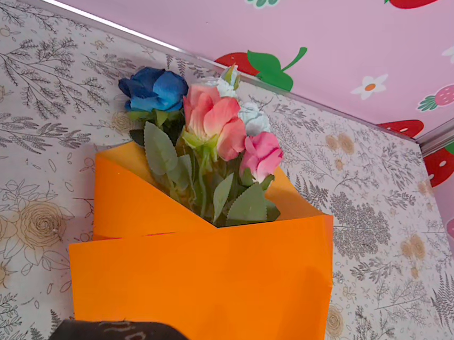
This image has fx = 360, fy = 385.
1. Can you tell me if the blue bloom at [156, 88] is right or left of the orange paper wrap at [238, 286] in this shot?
Left.
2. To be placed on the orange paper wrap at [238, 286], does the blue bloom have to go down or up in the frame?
Down.
